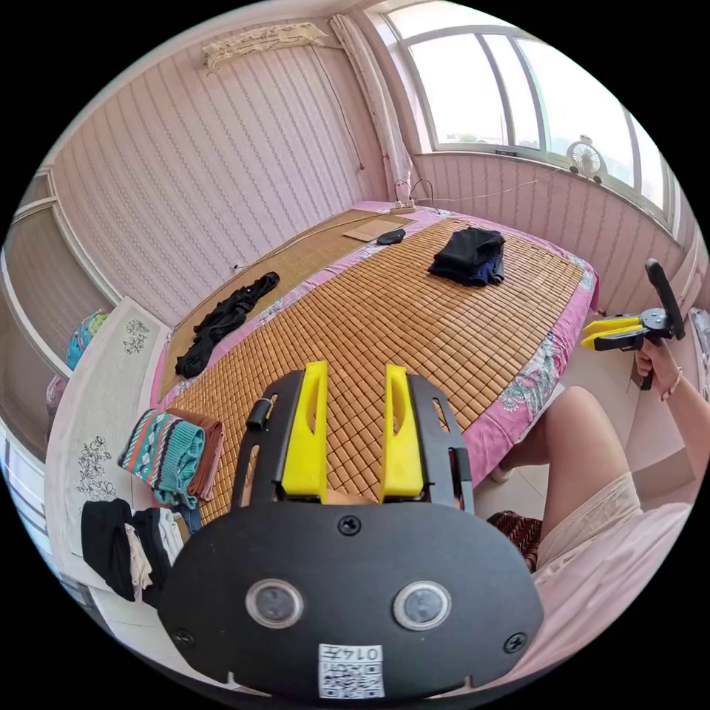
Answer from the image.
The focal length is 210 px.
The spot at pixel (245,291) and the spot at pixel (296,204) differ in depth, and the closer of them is the spot at pixel (245,291).
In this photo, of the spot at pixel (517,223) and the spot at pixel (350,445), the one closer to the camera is the spot at pixel (350,445).
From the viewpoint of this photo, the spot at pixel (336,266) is 1.19 m away.
